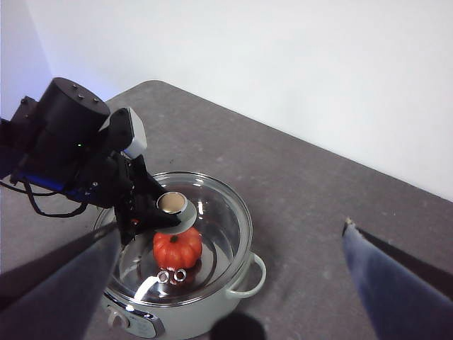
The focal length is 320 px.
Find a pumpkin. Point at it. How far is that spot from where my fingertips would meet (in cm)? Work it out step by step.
Where the fingertips would meet: at (231, 230), depth ≈ 13.4 cm
Pumpkin: at (177, 251), depth ≈ 49.0 cm
Forward = object depth - fingertip depth = 49.0 - 13.4 = 35.6 cm
Right of the fingertips ≈ -8.4 cm
Down from the fingertips ≈ 10.1 cm
Straight-line distance = sqrt(forward^2 + right^2 + down^2) = sqrt(35.6^2 + (-8.4)^2 + 10.1^2) = 37.9 cm
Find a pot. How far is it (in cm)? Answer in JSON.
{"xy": [156, 302], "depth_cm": 40.3}
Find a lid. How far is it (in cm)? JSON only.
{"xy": [222, 221], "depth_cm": 55.4}
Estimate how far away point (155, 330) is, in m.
0.43
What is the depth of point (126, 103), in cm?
96.1
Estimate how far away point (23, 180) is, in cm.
33.8
